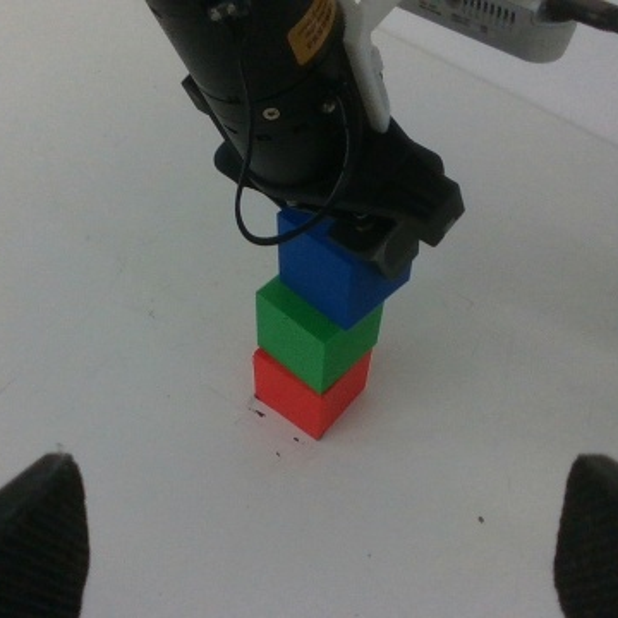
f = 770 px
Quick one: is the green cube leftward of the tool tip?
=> no
